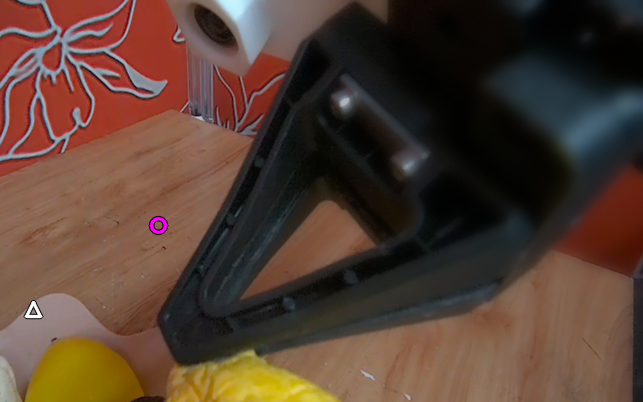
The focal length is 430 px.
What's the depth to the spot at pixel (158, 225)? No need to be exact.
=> approximately 48 cm
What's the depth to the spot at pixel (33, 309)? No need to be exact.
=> approximately 27 cm
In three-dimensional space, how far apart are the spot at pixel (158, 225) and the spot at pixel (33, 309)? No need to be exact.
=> approximately 21 cm
